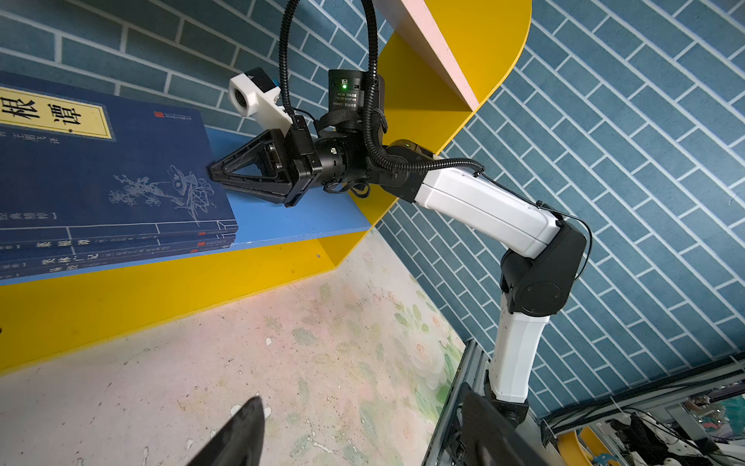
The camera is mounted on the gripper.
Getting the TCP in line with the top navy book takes 20.4 cm left and 5.8 cm up.
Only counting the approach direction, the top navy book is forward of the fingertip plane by 16.4 cm.
